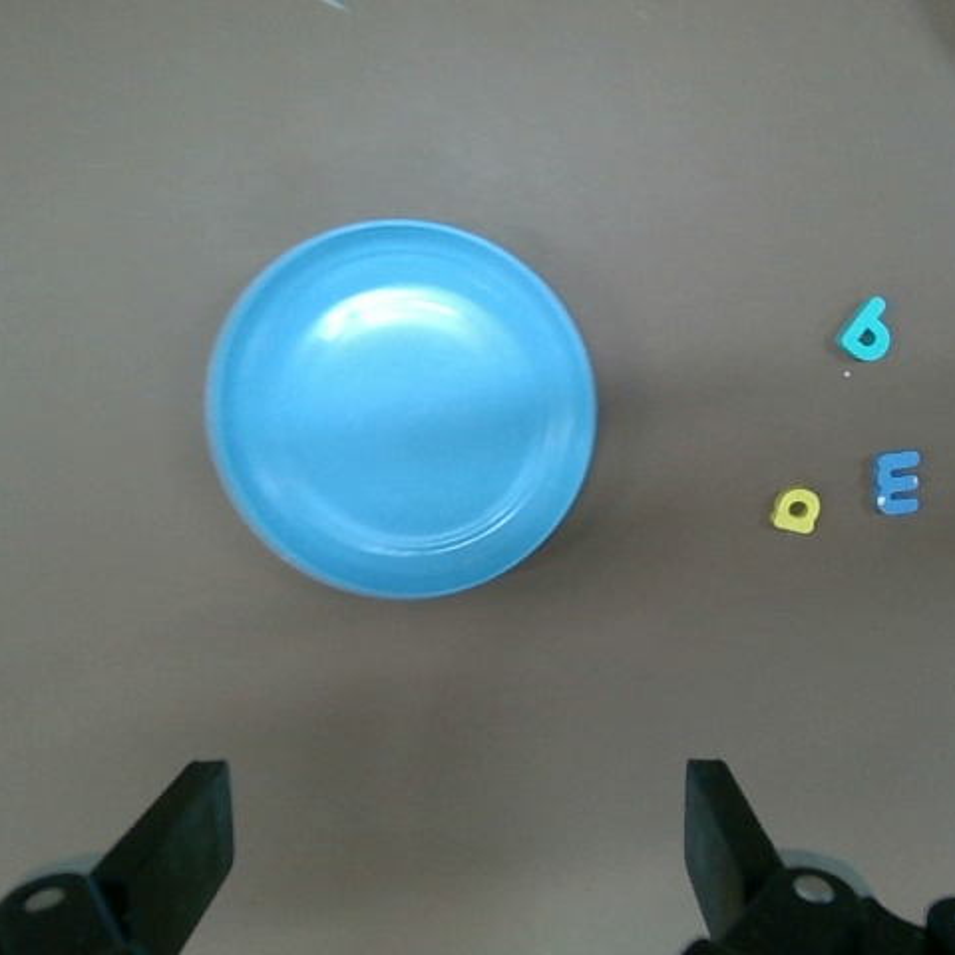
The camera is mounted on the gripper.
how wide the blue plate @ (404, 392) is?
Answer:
around 19.8 cm
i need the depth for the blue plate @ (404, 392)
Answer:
around 41.3 cm
